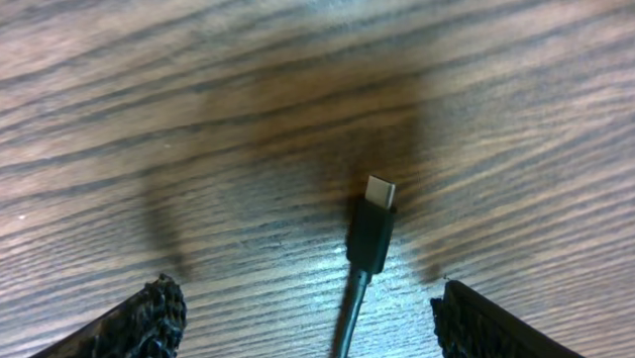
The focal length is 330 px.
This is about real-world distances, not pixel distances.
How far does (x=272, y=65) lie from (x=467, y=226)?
0.240 ft

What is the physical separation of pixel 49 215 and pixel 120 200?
23 millimetres

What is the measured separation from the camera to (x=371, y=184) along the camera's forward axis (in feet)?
0.308

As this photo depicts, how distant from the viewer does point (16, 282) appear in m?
0.107

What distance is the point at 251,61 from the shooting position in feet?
0.273

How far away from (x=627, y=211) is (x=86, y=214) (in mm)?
162

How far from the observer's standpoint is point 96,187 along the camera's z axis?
0.095 metres

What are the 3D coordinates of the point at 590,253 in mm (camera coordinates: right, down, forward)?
(85, 23, 102)

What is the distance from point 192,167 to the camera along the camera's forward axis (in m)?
0.093

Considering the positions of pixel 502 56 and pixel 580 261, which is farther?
pixel 580 261

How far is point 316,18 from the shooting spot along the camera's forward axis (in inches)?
3.14

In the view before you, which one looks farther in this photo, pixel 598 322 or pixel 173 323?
pixel 598 322

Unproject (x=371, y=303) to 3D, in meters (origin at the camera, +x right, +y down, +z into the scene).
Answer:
(0.018, 0.041, 0.109)

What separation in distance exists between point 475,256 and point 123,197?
109 mm

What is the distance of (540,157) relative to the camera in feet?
0.300

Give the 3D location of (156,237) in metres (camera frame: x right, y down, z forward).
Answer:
(-0.050, 0.018, 0.101)

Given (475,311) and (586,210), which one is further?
(586,210)

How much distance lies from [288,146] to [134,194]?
0.158 feet

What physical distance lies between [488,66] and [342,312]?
8.6 cm

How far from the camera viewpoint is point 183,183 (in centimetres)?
9.5

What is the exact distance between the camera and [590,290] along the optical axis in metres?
0.106
